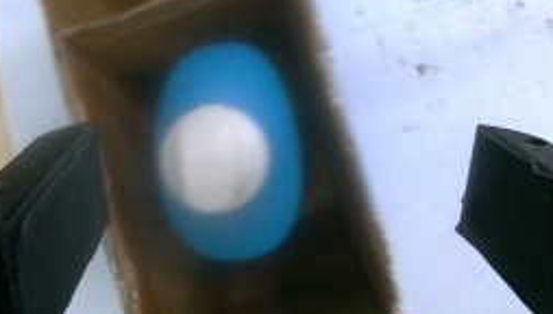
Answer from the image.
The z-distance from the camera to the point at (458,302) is 0.32 m.
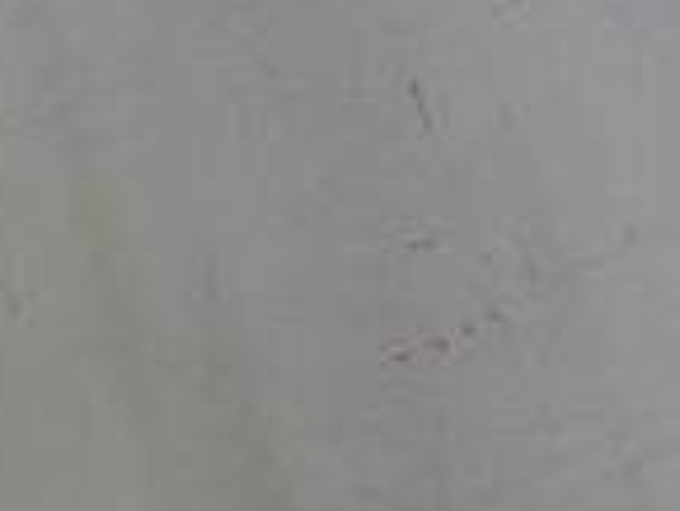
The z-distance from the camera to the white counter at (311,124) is 0.28 m.
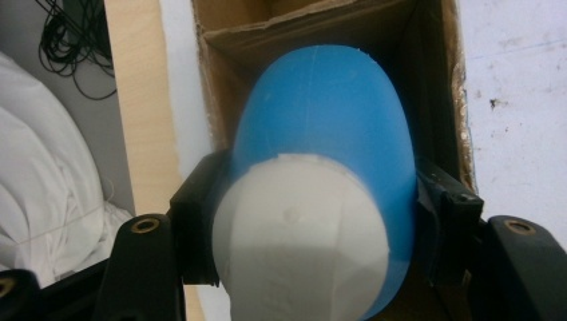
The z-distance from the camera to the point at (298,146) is 0.07 m.
